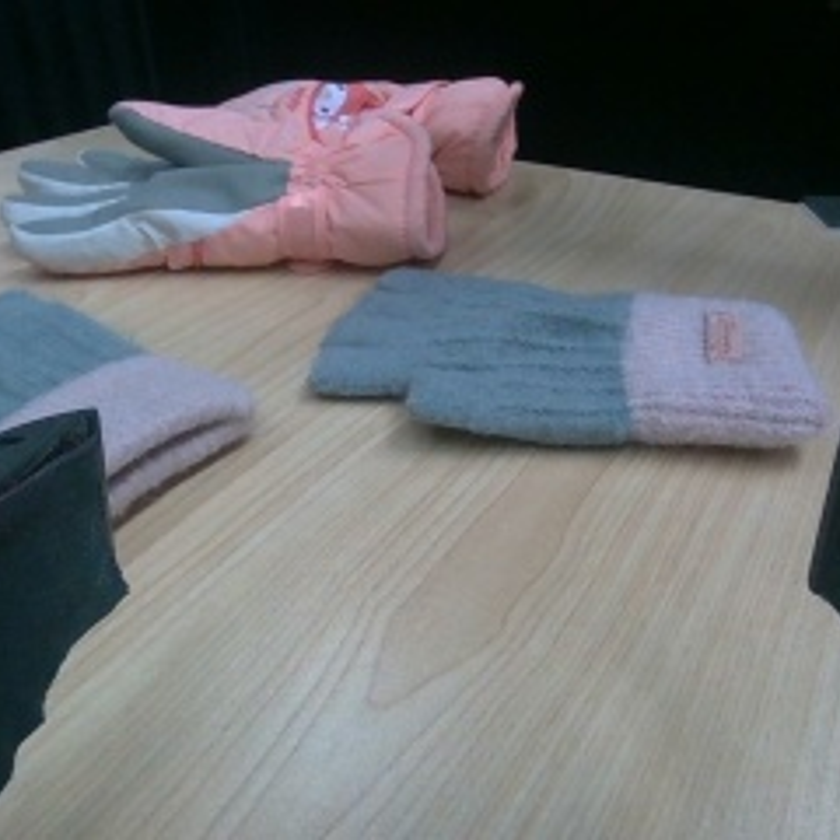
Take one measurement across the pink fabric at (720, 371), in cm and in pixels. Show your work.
Actual span ≈ 5.3 cm
Opposite edges: (627, 368), (813, 374)
Span in pixels = √((813 - 627)² + (374 - 368)²) = 186 px
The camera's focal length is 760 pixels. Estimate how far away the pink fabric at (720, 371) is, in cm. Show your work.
Depth = focal length × actual span / span in pixels = 760 × 5.3 / 186 = 21.7 cm
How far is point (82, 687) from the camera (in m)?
0.158
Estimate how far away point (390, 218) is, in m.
0.323
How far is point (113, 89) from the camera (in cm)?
195.6
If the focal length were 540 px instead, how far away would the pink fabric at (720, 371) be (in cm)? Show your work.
Depth = focal length × actual span / span in pixels = 540 × 5.3 / 186 = 15.4 cm
